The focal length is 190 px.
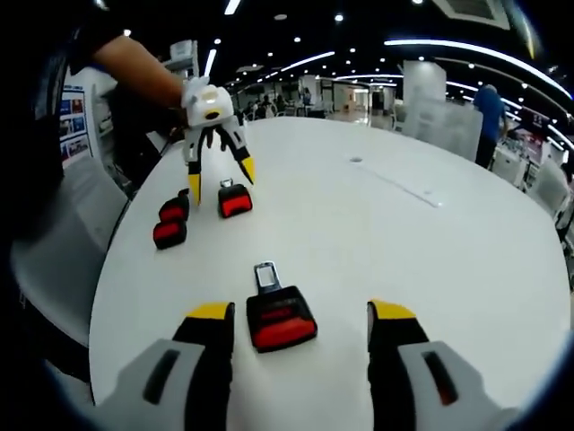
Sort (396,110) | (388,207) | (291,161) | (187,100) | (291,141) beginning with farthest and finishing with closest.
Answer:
(396,110) > (291,141) > (291,161) > (388,207) > (187,100)

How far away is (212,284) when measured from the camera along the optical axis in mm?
184

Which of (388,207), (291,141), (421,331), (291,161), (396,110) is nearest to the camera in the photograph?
(421,331)

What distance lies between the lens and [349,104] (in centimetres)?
508.4

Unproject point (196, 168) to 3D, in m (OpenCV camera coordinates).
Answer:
(-0.164, -0.088, 0.283)

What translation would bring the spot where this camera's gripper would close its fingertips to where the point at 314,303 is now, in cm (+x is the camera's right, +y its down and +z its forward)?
(1.5, 1.5, 3.8)

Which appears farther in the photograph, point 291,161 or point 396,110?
point 396,110

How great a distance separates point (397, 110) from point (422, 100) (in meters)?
2.01

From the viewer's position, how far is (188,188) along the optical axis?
379 mm

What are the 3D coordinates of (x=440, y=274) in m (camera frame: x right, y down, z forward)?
(0.173, 0.064, 0.167)

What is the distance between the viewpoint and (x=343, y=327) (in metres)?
0.14

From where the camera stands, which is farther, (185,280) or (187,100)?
(187,100)

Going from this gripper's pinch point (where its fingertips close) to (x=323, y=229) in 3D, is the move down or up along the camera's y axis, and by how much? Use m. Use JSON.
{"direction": "up", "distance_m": 0.049}

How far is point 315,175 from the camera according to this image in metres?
0.40

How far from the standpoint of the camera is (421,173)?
15.66 inches

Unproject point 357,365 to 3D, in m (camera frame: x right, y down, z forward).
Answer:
(0.050, 0.114, 0.110)

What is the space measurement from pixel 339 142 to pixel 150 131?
1177mm

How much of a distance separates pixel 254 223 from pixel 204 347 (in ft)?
0.71

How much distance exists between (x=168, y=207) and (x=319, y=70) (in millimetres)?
6780

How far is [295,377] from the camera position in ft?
0.35

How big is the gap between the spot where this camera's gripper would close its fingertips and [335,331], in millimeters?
47

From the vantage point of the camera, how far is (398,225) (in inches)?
9.61

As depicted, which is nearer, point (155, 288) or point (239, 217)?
point (155, 288)

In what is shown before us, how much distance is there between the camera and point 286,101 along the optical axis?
516.1 centimetres

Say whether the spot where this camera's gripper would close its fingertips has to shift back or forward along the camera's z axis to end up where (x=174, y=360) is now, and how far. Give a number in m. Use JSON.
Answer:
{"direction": "back", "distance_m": 0.079}

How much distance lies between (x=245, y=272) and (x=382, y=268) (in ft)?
0.49

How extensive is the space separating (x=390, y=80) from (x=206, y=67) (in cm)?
522.5
